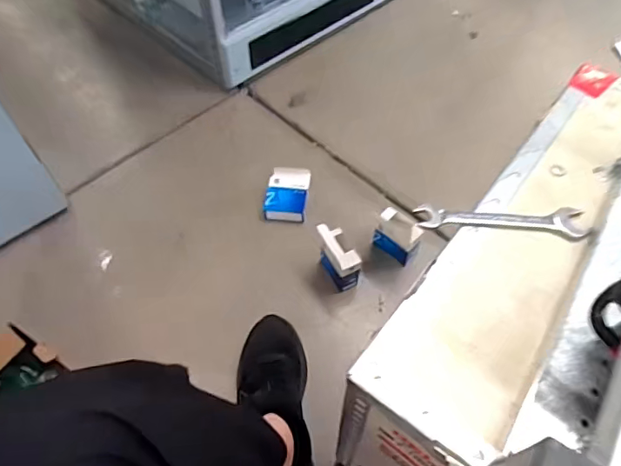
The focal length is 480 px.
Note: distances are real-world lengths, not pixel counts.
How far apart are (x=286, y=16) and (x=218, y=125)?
12.48 inches

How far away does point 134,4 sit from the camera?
1.351m

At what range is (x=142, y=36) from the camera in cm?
137.1

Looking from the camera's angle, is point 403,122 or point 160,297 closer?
point 160,297

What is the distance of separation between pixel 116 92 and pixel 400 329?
1294mm

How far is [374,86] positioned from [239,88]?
0.347m

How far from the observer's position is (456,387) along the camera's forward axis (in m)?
0.351

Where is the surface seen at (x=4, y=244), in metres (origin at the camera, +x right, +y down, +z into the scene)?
(-0.612, 0.024, 0.965)

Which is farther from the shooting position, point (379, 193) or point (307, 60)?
point (307, 60)

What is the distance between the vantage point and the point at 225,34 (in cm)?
108.0

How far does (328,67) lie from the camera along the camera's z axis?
1.265m

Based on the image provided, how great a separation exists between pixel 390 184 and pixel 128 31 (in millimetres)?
897

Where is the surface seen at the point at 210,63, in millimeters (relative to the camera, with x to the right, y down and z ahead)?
(-243, -415, 1178)

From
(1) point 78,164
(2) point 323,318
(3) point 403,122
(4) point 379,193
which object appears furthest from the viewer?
(1) point 78,164

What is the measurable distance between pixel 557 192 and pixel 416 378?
0.748ft

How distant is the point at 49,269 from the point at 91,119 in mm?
577

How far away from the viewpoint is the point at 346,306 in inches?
35.05

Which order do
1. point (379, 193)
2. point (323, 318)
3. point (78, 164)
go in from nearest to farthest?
point (323, 318) → point (379, 193) → point (78, 164)

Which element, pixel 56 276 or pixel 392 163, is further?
pixel 392 163

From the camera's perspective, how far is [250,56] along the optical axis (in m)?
1.159

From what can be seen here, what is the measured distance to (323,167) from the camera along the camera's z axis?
1076 mm

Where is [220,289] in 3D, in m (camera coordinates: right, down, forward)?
(-0.174, 0.110, 0.934)

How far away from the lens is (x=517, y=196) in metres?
0.442
